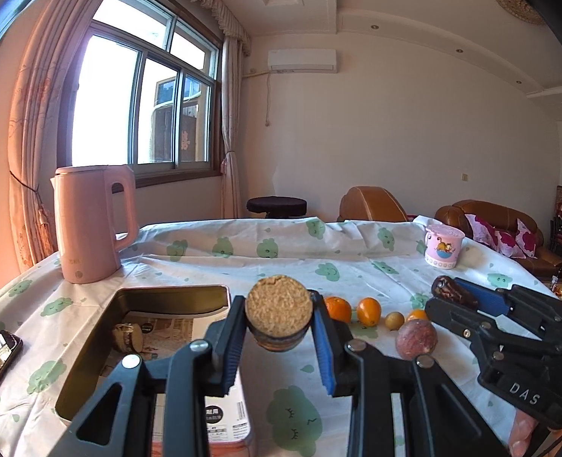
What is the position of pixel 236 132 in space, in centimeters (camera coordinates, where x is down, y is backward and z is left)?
(-105.3, -233.0, 47.9)

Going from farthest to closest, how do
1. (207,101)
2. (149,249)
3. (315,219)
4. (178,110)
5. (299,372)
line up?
(207,101) → (178,110) → (315,219) → (149,249) → (299,372)

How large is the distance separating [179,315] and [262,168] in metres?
2.530

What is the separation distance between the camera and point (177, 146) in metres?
1.722

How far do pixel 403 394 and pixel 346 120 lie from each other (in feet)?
8.896

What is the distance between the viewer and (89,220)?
1.020ft

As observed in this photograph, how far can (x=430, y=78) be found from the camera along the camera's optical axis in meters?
1.955

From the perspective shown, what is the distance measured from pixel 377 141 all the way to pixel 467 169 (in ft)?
4.220

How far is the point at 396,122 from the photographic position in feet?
7.295

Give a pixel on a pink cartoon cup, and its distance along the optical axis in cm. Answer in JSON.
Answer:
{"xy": [444, 245], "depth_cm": 42.2}

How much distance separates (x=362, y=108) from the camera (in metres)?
2.267

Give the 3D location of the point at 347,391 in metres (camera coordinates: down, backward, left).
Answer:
(0.056, -0.062, -0.023)

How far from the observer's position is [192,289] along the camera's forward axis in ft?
0.856

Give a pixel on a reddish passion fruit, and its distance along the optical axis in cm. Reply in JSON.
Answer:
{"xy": [416, 339], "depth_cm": 18.5}

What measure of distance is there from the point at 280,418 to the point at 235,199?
2.422 metres

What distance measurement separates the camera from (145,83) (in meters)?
1.227

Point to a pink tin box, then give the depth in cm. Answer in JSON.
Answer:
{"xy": [133, 298], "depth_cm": 24.4}

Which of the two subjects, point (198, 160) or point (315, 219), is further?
point (198, 160)

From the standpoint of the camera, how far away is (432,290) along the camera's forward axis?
5.33 inches

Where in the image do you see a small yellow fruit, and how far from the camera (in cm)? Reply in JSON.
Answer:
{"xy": [393, 319], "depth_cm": 24.8}

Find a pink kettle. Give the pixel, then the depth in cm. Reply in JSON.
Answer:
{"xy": [92, 222], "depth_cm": 31.7}

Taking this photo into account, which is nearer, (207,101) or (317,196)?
(207,101)
